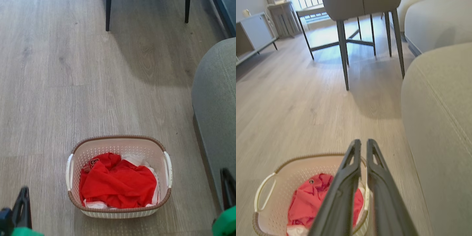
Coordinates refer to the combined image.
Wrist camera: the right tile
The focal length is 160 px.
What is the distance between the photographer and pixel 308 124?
899mm

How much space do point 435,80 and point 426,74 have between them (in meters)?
0.048

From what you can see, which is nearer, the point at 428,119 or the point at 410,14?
the point at 428,119

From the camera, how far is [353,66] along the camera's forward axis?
1.386m

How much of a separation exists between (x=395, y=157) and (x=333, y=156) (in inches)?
9.91

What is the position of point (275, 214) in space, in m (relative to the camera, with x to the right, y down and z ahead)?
(-0.225, 0.274, 0.459)

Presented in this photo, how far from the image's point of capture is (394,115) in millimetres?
793

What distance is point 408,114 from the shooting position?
0.461 metres

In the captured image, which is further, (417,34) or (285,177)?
(417,34)

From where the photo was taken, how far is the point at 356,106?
0.926m

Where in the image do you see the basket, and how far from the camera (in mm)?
(300,169), 539 mm

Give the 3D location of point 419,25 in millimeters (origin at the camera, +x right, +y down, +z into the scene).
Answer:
(463, -658, 1082)

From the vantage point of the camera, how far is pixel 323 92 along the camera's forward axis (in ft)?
3.763

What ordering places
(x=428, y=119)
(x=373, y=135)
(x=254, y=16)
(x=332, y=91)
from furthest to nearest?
(x=254, y=16)
(x=332, y=91)
(x=373, y=135)
(x=428, y=119)

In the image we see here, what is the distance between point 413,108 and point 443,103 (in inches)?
4.64

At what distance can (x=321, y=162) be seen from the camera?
528mm

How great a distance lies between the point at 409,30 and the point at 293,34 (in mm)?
2194

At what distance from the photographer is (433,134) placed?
303 millimetres
